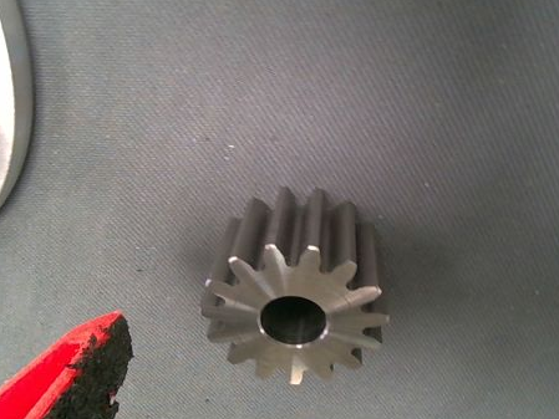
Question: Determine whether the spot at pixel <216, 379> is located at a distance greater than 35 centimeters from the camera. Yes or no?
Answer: no

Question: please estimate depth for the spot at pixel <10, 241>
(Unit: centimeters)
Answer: about 13.5 centimeters

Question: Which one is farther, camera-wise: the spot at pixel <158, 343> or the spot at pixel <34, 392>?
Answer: the spot at pixel <158, 343>

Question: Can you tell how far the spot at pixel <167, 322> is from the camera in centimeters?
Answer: about 14.5 centimeters

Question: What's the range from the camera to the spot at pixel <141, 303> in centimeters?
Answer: about 14.2 centimeters

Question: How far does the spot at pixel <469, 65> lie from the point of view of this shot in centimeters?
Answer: about 9.8 centimeters

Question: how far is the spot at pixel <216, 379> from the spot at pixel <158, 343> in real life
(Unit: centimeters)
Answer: about 2.2 centimeters

